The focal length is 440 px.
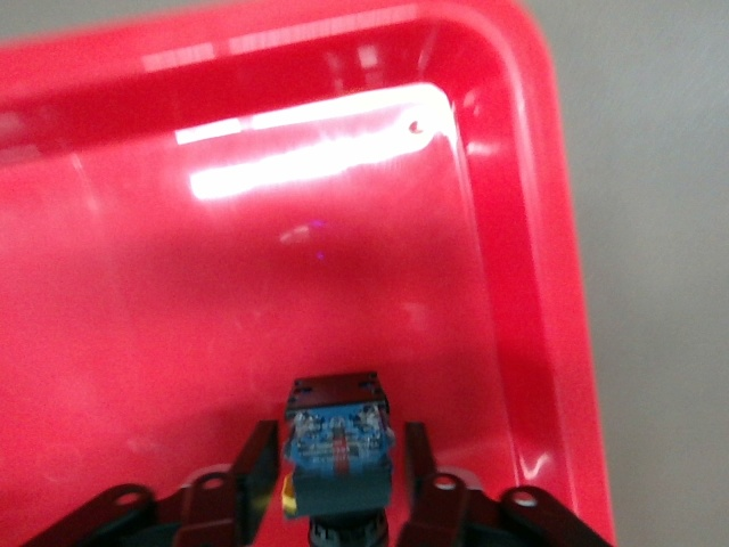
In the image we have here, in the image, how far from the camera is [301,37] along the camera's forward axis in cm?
12.8

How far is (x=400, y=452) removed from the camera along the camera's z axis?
6.90 inches

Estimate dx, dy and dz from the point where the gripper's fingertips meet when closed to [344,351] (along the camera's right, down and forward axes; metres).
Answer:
(0.001, -0.034, 0.005)

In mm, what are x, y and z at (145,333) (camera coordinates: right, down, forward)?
(-82, 20, 162)

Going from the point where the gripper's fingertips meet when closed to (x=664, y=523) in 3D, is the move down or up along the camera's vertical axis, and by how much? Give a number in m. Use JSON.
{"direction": "down", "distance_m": 0.047}

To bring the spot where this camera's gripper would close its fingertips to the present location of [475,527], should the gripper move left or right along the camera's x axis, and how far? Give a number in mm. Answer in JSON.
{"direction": "right", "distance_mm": 36}

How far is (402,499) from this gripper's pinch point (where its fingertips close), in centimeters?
4.1

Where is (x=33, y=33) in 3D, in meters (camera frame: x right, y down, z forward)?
(-0.110, -0.080, 0.144)

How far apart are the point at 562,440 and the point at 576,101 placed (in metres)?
0.123

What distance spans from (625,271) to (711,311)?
0.043m

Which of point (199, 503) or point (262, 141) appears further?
point (262, 141)

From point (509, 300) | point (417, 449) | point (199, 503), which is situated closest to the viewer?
point (199, 503)

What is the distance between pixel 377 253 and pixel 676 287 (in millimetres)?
123

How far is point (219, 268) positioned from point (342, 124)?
68 millimetres

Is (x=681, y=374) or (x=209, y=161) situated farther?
(x=681, y=374)

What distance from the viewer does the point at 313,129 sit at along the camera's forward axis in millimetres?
156

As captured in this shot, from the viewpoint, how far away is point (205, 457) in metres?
0.172

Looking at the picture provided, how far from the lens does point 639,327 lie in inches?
7.06

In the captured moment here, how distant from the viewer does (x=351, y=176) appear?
0.160 metres

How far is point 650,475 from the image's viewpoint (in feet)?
0.626

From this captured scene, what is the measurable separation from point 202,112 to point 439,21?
82 mm

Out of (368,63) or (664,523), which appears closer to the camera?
(368,63)

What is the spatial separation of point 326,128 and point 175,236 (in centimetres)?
6.6

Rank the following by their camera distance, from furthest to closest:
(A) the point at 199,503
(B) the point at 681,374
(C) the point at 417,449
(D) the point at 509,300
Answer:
(B) the point at 681,374 > (D) the point at 509,300 > (C) the point at 417,449 > (A) the point at 199,503

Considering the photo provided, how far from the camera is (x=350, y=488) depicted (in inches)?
5.65

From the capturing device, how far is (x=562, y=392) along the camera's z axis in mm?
151

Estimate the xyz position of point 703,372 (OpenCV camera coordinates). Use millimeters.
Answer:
(142, 40, 185)
